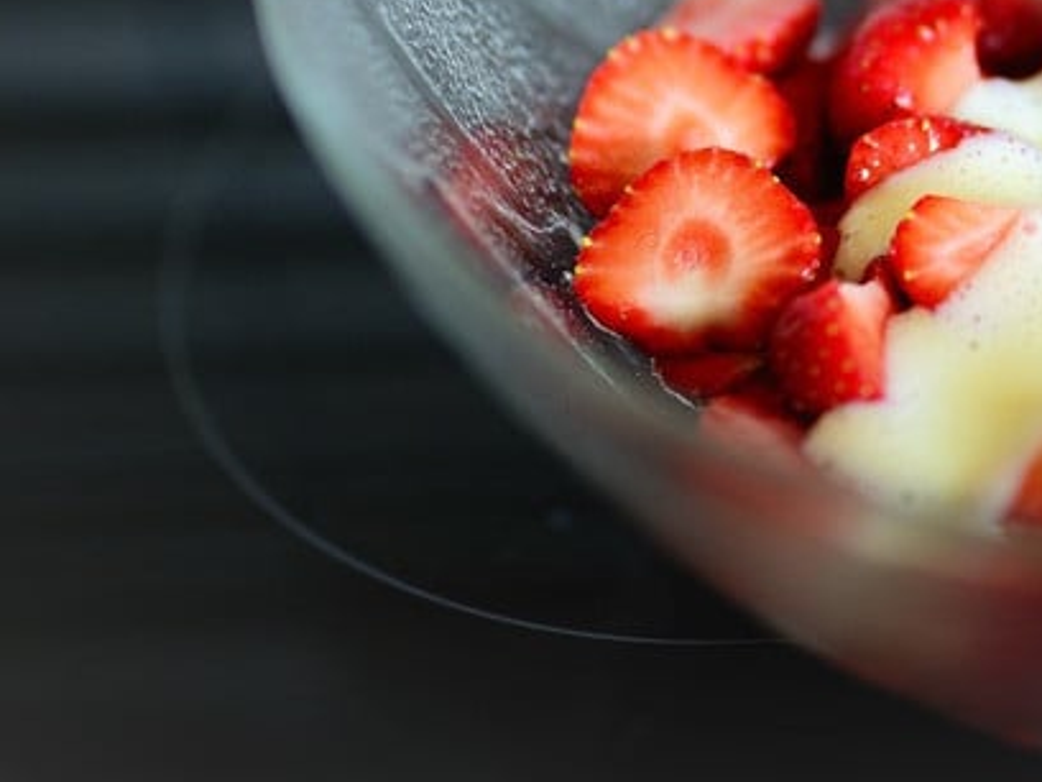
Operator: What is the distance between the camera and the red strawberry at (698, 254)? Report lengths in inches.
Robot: 14.1 in
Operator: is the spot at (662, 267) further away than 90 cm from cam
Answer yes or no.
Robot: no
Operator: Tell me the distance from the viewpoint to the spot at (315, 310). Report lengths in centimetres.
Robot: 41.6 cm
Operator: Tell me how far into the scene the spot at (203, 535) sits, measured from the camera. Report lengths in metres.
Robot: 0.379 m
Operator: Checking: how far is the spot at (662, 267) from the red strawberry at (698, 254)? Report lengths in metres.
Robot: 0.005 m
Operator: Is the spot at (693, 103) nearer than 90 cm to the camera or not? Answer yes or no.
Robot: yes
